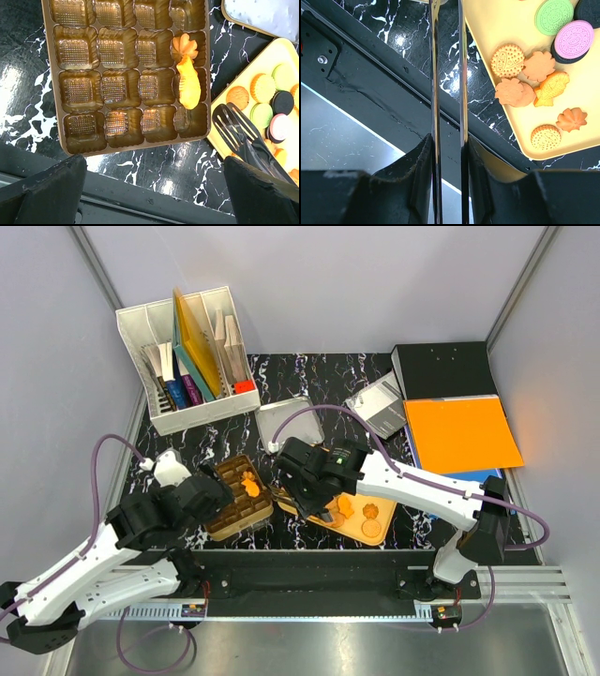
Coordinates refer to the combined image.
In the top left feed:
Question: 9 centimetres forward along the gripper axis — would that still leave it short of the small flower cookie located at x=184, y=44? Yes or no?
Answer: Yes.

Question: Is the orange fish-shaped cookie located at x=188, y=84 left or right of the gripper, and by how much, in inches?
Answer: Approximately 1.4 inches to the right.

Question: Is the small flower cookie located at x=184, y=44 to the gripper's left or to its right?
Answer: From what I can see, right.

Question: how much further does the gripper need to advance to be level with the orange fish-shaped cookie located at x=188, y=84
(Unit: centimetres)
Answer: Something like 13.9 centimetres.

